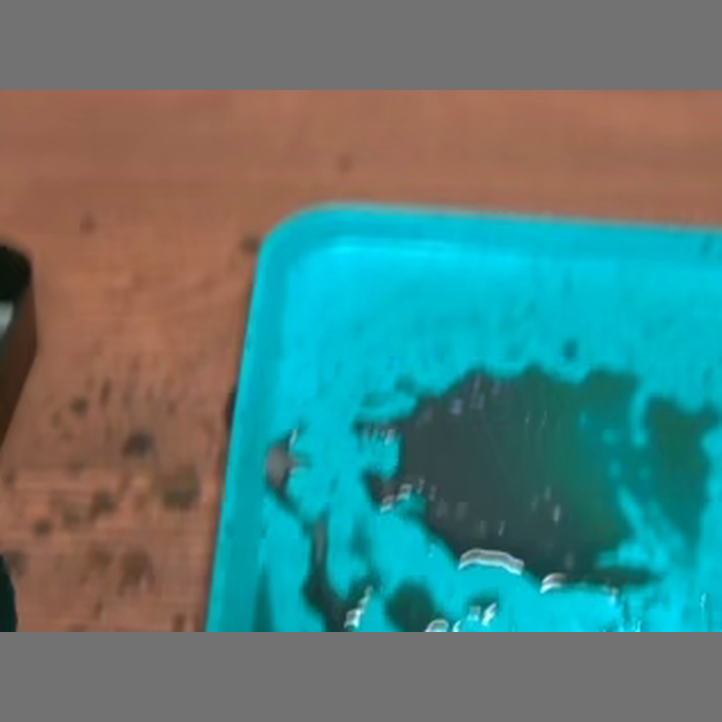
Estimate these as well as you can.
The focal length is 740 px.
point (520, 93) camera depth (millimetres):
543
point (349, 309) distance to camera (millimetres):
360
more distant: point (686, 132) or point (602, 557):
point (686, 132)
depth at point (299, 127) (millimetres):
484
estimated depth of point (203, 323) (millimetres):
352
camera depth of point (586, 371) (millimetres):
343
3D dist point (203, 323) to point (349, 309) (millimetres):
70
